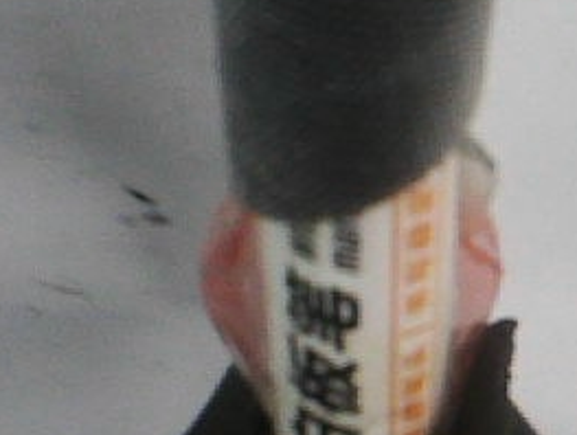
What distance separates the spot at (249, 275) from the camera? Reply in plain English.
I'd say 9.3 cm.
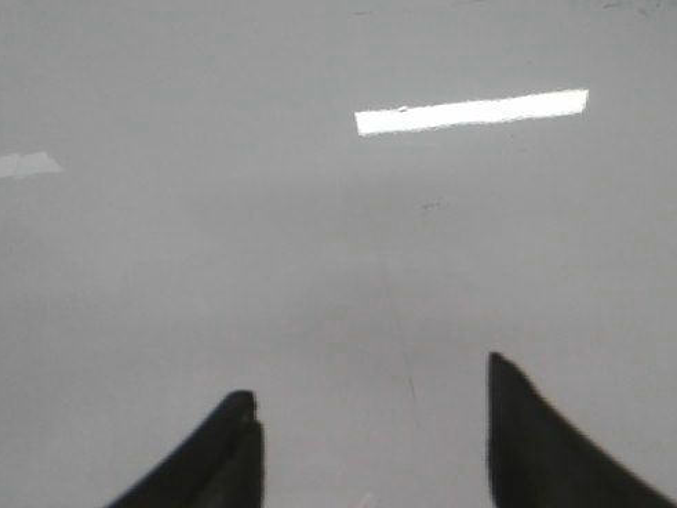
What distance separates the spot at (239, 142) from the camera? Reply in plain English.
I'd say 35.5 cm.
